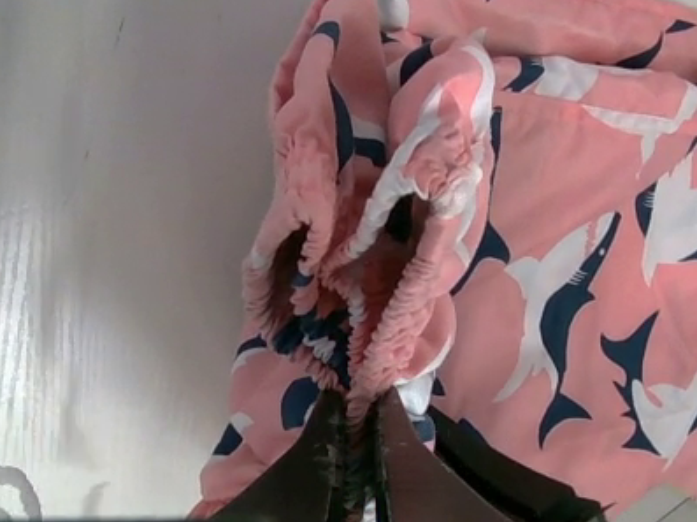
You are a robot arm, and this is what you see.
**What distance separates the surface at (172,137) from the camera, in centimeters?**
27.4 centimetres

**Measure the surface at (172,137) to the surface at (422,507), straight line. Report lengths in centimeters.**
22.4 centimetres

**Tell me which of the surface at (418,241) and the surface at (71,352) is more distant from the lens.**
the surface at (71,352)

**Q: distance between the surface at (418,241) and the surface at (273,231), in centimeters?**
3.0 centimetres

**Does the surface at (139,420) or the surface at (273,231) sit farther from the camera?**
the surface at (139,420)

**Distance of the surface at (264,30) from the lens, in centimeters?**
28.0 centimetres

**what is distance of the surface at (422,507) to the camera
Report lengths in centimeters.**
7.9 centimetres

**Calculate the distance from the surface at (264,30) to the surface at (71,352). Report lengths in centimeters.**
14.9 centimetres

